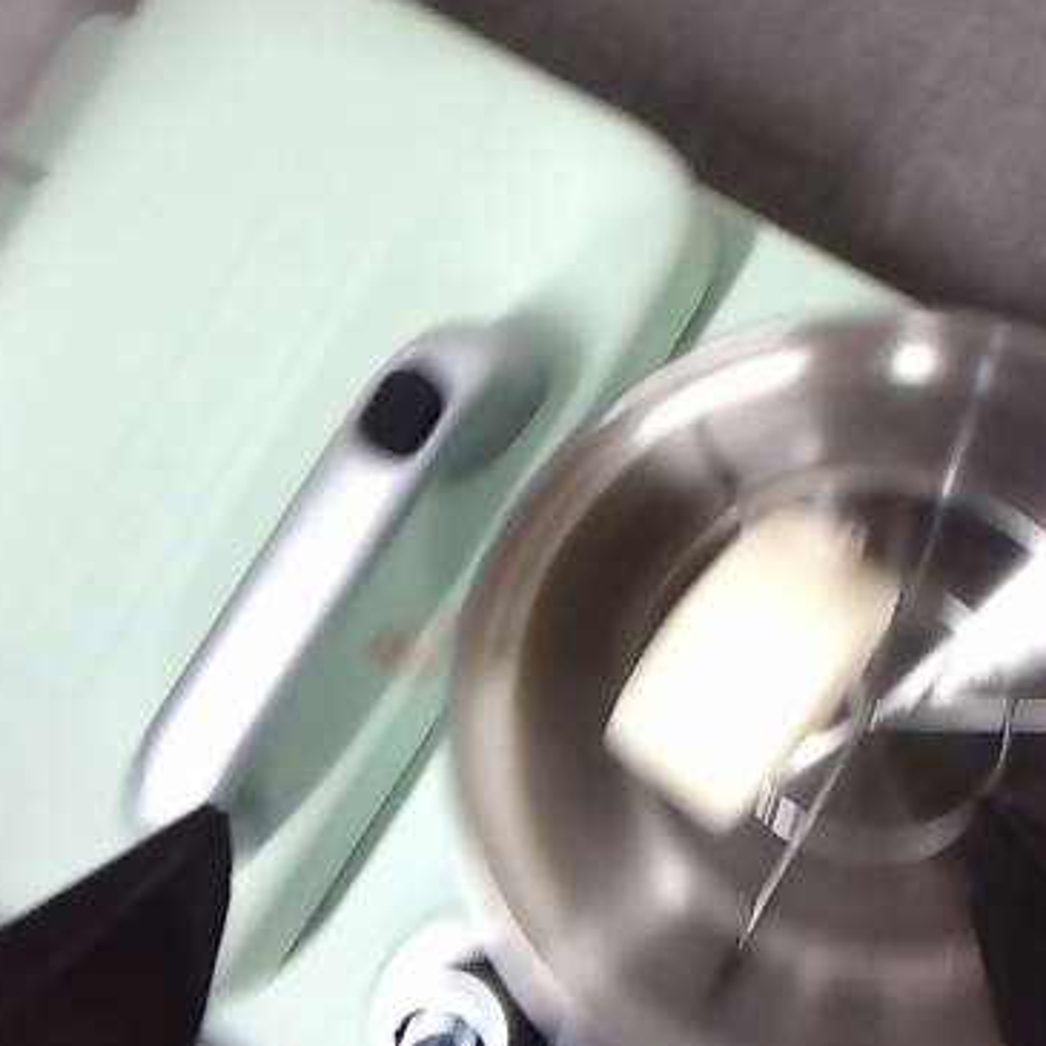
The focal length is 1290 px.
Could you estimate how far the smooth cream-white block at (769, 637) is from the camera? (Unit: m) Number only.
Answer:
0.246
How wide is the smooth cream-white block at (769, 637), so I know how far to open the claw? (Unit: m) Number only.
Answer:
0.037
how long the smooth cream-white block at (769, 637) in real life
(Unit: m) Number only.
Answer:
0.065
